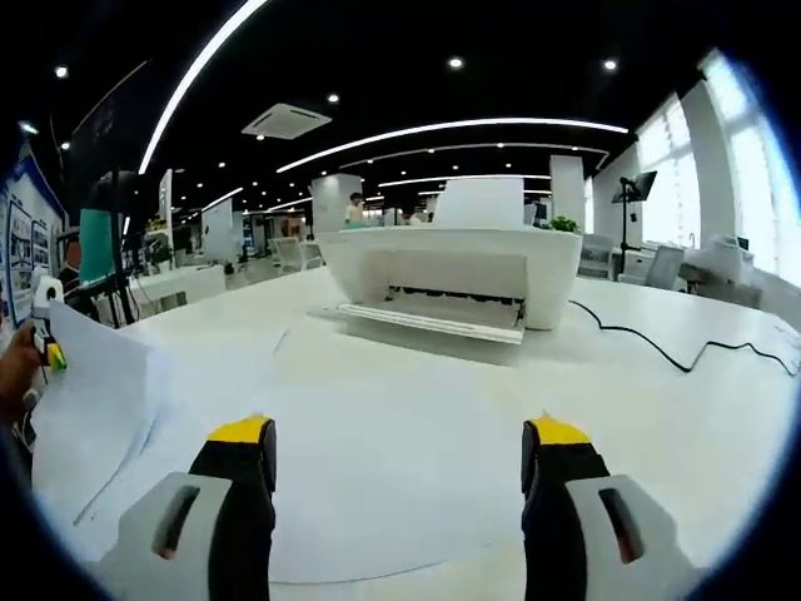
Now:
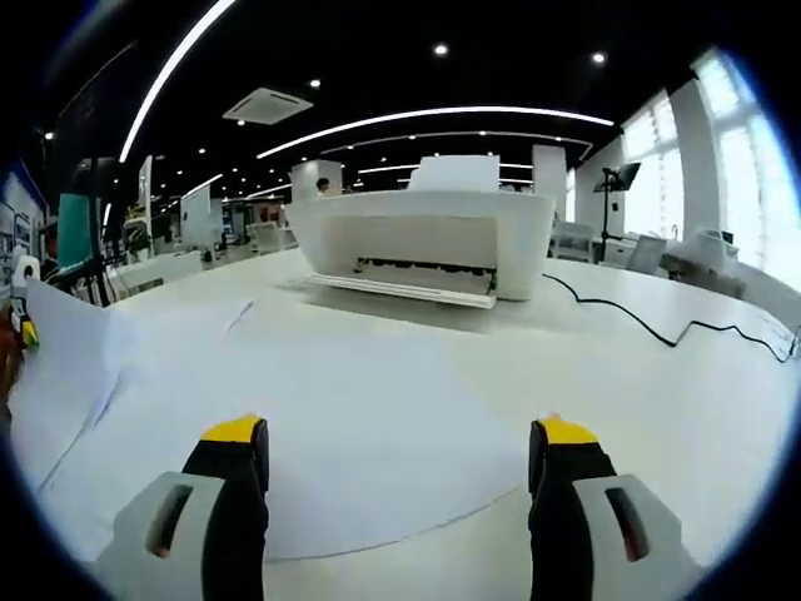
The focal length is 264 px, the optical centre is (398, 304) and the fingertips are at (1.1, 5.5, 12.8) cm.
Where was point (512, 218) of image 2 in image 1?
[541, 254]
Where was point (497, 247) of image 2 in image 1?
[526, 281]
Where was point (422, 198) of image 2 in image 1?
[453, 234]
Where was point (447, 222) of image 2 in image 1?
[477, 257]
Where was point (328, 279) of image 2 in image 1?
[363, 311]
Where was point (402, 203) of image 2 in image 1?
[433, 237]
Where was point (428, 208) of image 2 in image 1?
[459, 243]
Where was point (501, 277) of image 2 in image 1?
[529, 309]
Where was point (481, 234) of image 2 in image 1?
[510, 267]
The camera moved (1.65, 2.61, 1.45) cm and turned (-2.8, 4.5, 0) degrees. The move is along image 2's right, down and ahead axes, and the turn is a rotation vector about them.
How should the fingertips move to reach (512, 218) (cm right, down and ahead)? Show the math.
Same point in image 1: (541, 254)
Lens distortion: too large to triangulate
Depth ≈ 27.0 cm
Right of the camera ≈ 13.0 cm
Down from the camera ≈ -9.8 cm
Offset = (right, down, depth) − fingertips = (13.0, -9.8, 27.0) − (1.1, 5.5, 12.8) = (11.9, -15.3, 14.2) cm
If I closed now, would that point be between the fingertips? no
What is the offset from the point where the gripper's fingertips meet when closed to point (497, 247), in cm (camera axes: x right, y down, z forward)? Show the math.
Same point in image 1: (526, 281)
Lens distortion: too large to triangulate
Depth ≈ 31.0 cm
Right of the camera ≈ 12.4 cm
Down from the camera ≈ -7.2 cm
Offset = (right, down, depth) − fingertips = (12.4, -7.2, 31.0) − (1.1, 5.5, 12.8) = (11.3, -12.7, 18.2) cm
If I closed now, would that point be between the fingertips? no
